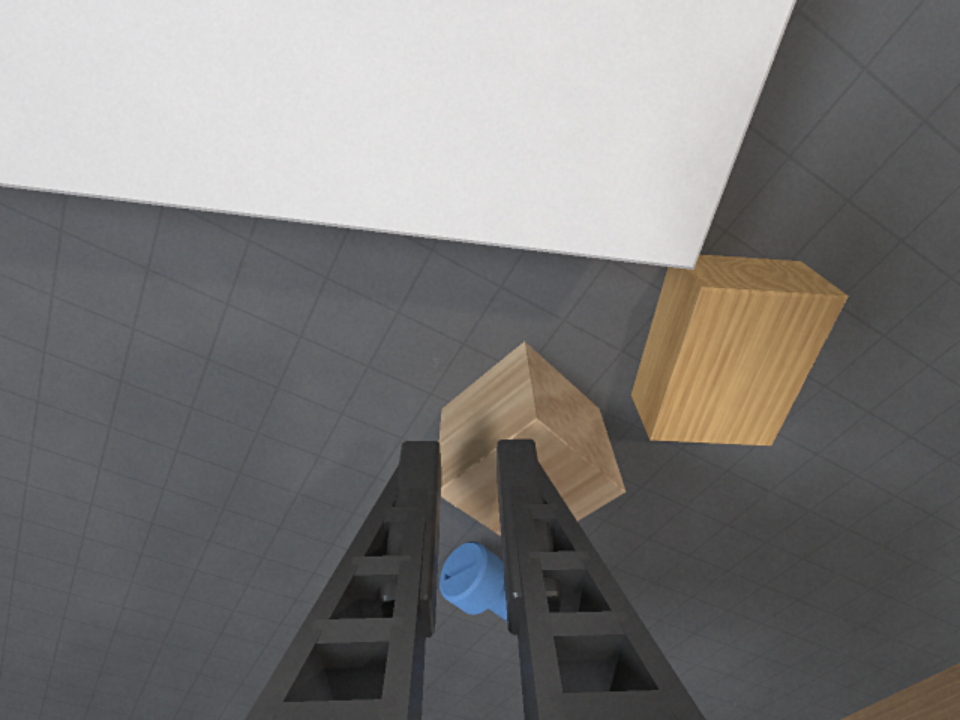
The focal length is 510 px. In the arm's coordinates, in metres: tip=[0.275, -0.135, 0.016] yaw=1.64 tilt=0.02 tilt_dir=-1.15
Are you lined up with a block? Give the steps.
Block: pixel (732, 348)
Spot straight below the gripper: (470, 352)
Offset right in the picture: about 0.064 m
Offset up in the picture: about 0.015 m
Picture right, in the arm's axes = (cos(yaw), sin(yaw)) = (cos(1.64), sin(1.64)) = (-0.069, 0.998)
Picture up, in the arm's axes = (-sin(yaw), cos(yaw)) = (-0.998, -0.069)
Move = offset right * picture right + offset up * picture up = 0.064 * (-0.069, 0.998) + 0.015 * (-0.998, -0.069) = (-0.019, 0.063) m
New position = tip + move = (0.275, -0.135) + (-0.019, 0.063) = (0.256, -0.072) m
Length of the move = sqrt((-0.019)^2 + 0.063^2) = 0.066 m
Lined up (within 0.02 m)? 0.066 >= 0.02, so no
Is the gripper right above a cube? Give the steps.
Cube: pixel (525, 413)
Spot straight below the gripper: (470, 352)
Offset right in the picture: about 0.013 m
Offset up in the picture: about 0.002 m
Picture right, in the arm's axes = (cos(yaw), sin(yaw)) = (cos(1.64), sin(1.64)) = (-0.069, 0.998)
Picture up, in the arm's axes = (-sin(yaw), cos(yaw)) = (-0.998, -0.069)
Move = offset right * picture right + offset up * picture up = 0.013 * (-0.069, 0.998) + 0.002 * (-0.998, -0.069) = (-0.003, 0.013) m
New position = tip + move = (0.275, -0.135) + (-0.003, 0.013) = (0.272, -0.122) m
Length of the move = sqrt((-0.003)^2 + 0.013^2) = 0.013 m
Lined up (within 0.02 m)? 0.013 < 0.02, so yes
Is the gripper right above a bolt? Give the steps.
Bolt: pixel (474, 579)
Spot straight below the gripper: (470, 352)
Offset right in the picture: about 0.001 m
Offset up in the picture: about -0.082 m
Picture right, in the arm's axes = (cos(yaw), sin(yaw)) = (cos(1.64), sin(1.64)) = (-0.069, 0.998)
Picture up, in the arm's axes = (-sin(yaw), cos(yaw)) = (-0.998, -0.069)
Move = offset right * picture right + offset up * picture up = 0.001 * (-0.069, 0.998) + (-0.082) * (-0.998, -0.069) = (0.082, 0.007) m
New position = tip + move = (0.275, -0.135) + (0.082, 0.007) = (0.357, -0.128) m
Length of the move = sqrt(0.082^2 + 0.007^2) = 0.082 m
Lined up (within 0.02 m)? 0.082 >= 0.02, so no
